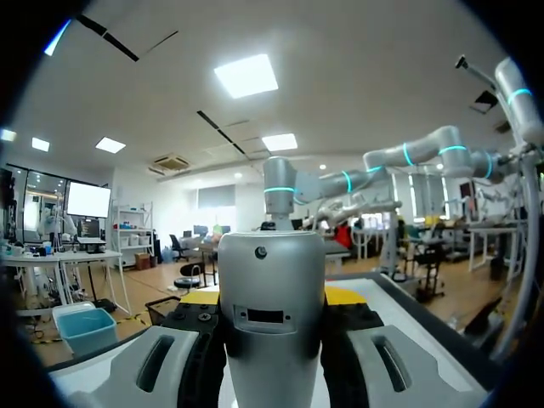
Guess how far the surface at <399, 78> is from the lens.
[a] 2.9 m
[b] 1.4 m
[c] 2.0 m
[d] 0.9 m
b
What distance is the surface at <406, 206> from the camera at?
[a] 2.1 m
[b] 4.2 m
b
I'd like to know the distance between the surface at <379, 72> and the surface at <325, 218>.
[a] 1.9 m
[b] 1.0 m
a
For this image, determine the depth of the surface at <325, 218>.
[a] 4.9 m
[b] 1.7 m
[c] 8.2 m
[d] 2.9 m
b
Depth of the surface at <379, 72> from the viewer?
[a] 1.4 m
[b] 2.9 m
a
How far is the surface at <158, 201> to the probe at <272, 290>?
[a] 19.4 m
[b] 5.6 m
[c] 10.5 m
[d] 35.9 m
b
The surface at <195, 167> is how far from the camera?
[a] 4.4 m
[b] 2.9 m
[c] 1.9 m
a
